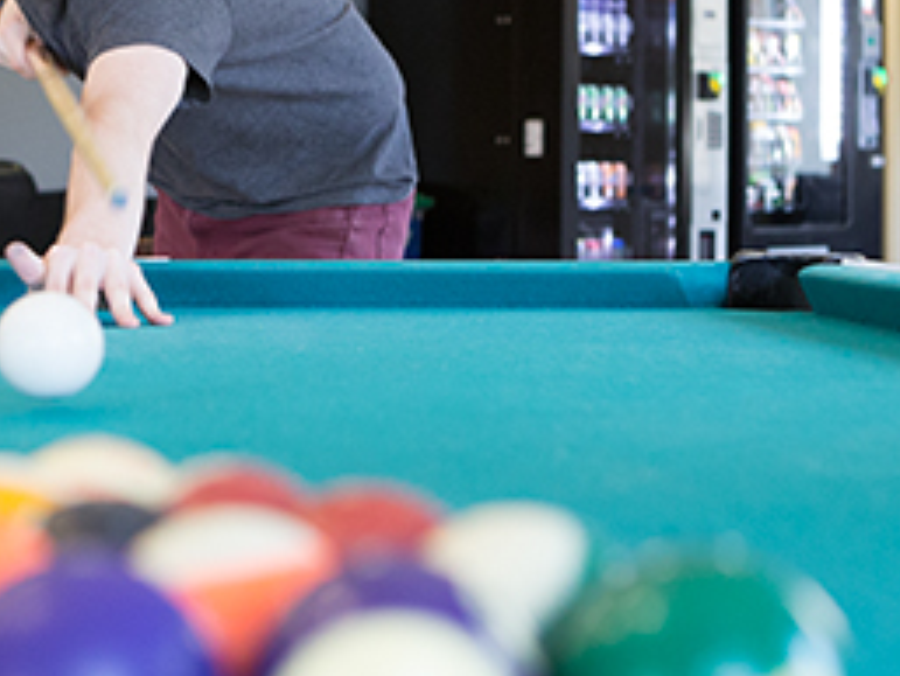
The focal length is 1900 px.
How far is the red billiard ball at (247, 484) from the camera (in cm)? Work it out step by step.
Edge pixels: (175, 493), (308, 494)
Real size: about 6.1 cm
Size in the image = sqrt((308 - 175)^2 + (494 - 493)^2) = 133 px
Depth = focal length * real size / size in the image = 1900 * 6.1 / 133 = 87.1 cm
